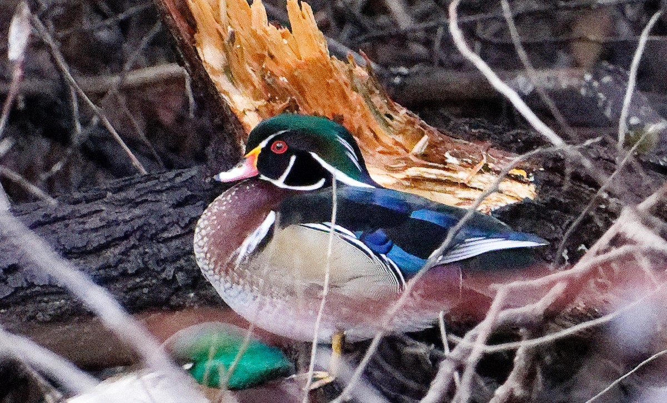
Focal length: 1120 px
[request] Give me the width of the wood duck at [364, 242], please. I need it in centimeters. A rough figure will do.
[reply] 19 centimeters
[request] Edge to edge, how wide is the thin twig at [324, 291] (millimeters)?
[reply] 4 millimeters
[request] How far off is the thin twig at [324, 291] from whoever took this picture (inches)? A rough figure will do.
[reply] 36 inches
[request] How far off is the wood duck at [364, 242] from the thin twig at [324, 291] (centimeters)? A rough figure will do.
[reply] 10 centimeters
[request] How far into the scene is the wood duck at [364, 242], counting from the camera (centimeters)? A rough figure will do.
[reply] 100 centimeters
